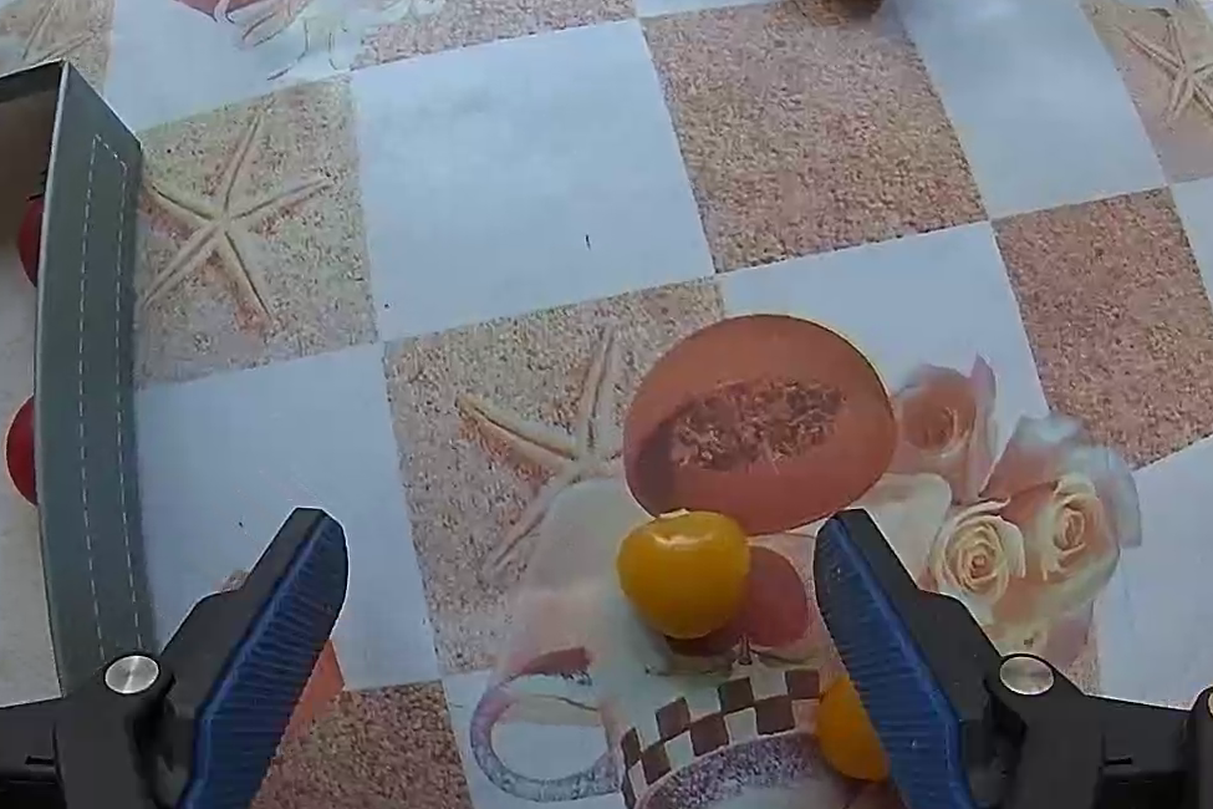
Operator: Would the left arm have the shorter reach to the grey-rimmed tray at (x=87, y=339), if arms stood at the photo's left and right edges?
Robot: yes
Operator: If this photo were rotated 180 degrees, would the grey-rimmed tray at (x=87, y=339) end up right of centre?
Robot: yes
